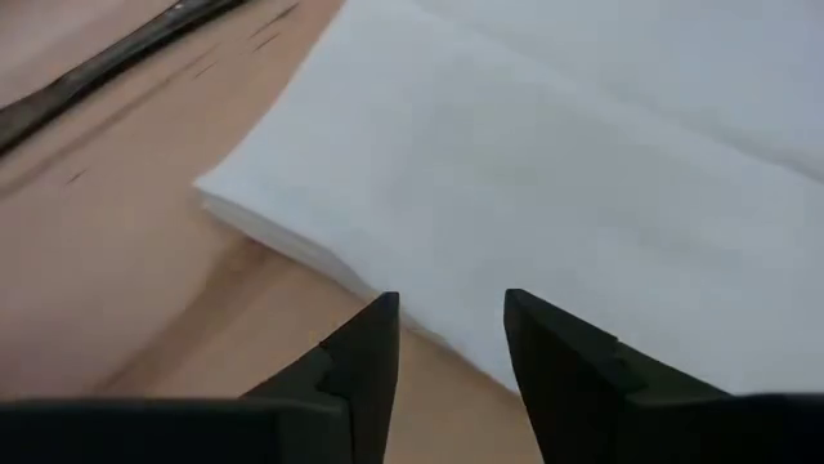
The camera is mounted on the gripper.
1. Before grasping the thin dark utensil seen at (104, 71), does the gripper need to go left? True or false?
true
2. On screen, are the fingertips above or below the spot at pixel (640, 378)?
The fingertips appear above the spot at pixel (640, 378) in the photo.
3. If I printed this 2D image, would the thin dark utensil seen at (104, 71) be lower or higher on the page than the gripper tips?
The thin dark utensil seen at (104, 71) is higher in the 2D image.
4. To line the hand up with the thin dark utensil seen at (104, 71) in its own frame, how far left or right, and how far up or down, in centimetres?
It's 13.7 centimetres left and 6.1 centimetres up.
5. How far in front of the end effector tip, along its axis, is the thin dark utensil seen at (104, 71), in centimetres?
About 8.4 centimetres along the axis.
